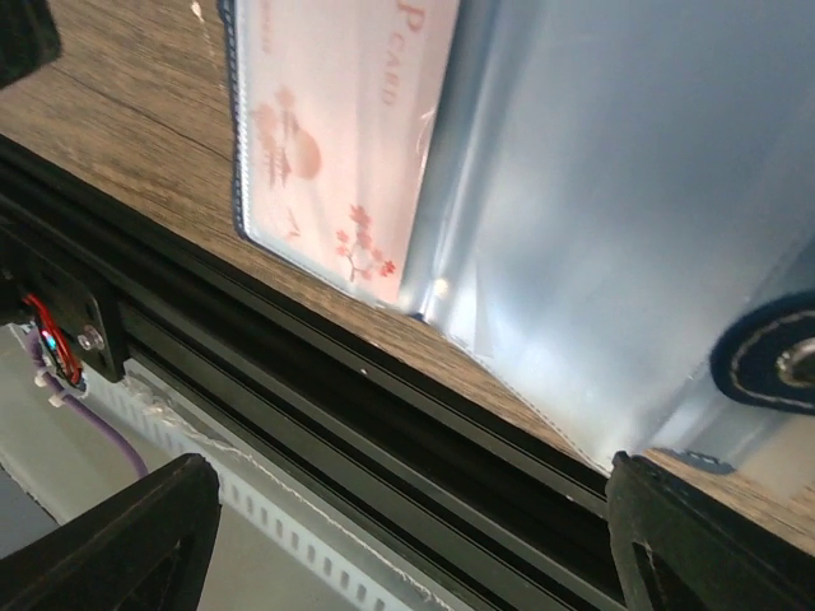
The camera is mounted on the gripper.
What two moves in the plane at right angles to the fingers would put the TCP in line with the black frame rail seen at (490, 509)?
1. 3cm left / 7cm down
2. 3cm left / 7cm up
3. 3cm right / 7cm down
4. 3cm right / 7cm up
3
Please tell me the depth of the black frame rail seen at (490, 509) as seen from the camera.
1. 8cm
2. 17cm
3. 36cm
4. 74cm
2
